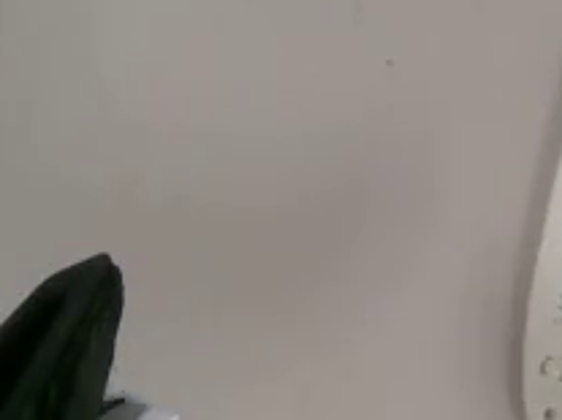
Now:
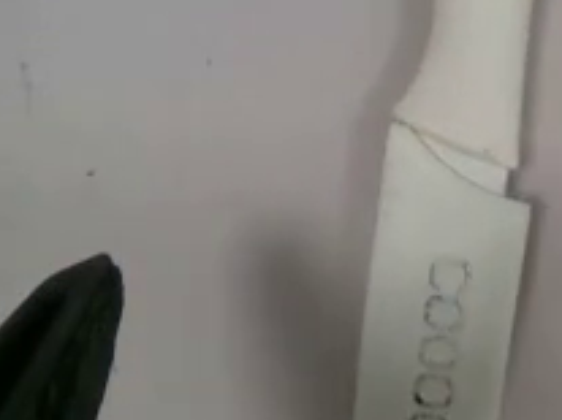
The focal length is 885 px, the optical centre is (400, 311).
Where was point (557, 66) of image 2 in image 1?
out of view
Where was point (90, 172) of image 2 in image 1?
[393, 59]
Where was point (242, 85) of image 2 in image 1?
[499, 15]
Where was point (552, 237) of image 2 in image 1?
out of view
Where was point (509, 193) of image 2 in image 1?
out of view
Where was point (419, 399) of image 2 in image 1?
out of view
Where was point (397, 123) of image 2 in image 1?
out of view
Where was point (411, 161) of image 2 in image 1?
out of view
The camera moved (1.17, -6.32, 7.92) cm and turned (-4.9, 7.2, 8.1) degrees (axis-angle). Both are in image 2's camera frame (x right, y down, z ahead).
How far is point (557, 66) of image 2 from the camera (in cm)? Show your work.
In image 1: out of view, so can't triangulate
Estimated depth ~ 15.6 cm
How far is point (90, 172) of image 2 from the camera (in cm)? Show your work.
In image 1: (393, 59)
Lens distortion: small
With the camera's turn undone = (393, 59) rotated by (4.9, -7.2, -8.1) degrees = (237, -17)
Parallax in y = -17 - 172 = -189 px
Pixels from centre = -17 - 311 = -328 px
Depth = (focal length * move down - pixels from centre * move ahead) / parallax = (885 * (-6.32) - (-328) * 7.92) / (-189) = (-5593.2 - (-2597.76)) / (-189) = -2995.44 / (-189) = 15.8 cm
